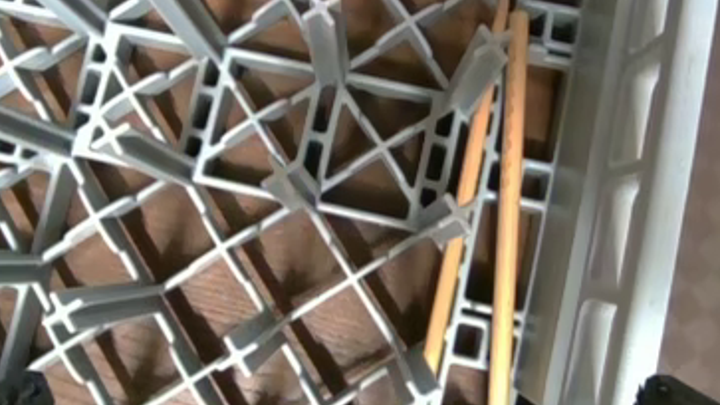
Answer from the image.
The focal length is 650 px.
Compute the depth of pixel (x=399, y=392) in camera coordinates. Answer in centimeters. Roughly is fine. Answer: 27 centimeters
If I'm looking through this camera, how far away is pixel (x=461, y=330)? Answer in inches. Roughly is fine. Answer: 11 inches
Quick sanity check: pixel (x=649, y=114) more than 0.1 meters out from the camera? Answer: yep
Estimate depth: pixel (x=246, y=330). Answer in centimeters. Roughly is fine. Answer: 25 centimeters
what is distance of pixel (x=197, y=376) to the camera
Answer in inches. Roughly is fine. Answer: 10 inches
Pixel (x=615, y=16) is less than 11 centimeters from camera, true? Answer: nope
